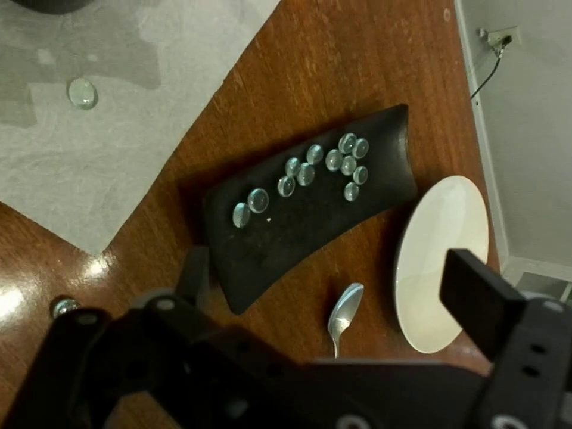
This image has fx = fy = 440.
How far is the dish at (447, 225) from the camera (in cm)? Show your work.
Physical span ≈ 21.3 cm
Edges: (410, 343), (469, 180)
Apparent span = √((469 − 410)² + (343 − 180)²) = 173 px
Depth = focal length × physical span / apparent span = 440 × 21.3 / 173 = 54.2 cm
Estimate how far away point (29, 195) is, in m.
0.263
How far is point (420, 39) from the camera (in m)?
0.493
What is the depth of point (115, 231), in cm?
29.8
